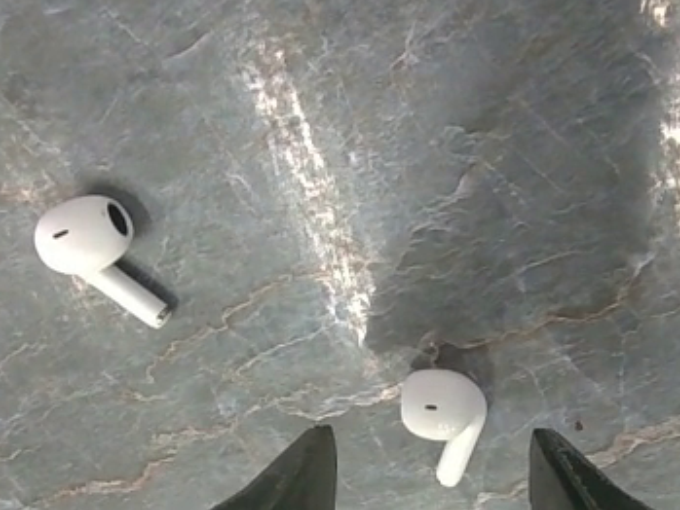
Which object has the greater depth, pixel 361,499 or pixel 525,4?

pixel 361,499

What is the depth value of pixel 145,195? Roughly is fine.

17 centimetres

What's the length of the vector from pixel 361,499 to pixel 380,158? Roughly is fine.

9 centimetres

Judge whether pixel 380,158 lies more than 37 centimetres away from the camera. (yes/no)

no

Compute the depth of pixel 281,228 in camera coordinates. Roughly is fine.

16 centimetres

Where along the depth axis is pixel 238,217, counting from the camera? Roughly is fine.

16 centimetres

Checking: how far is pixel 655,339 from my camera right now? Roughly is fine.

15 centimetres

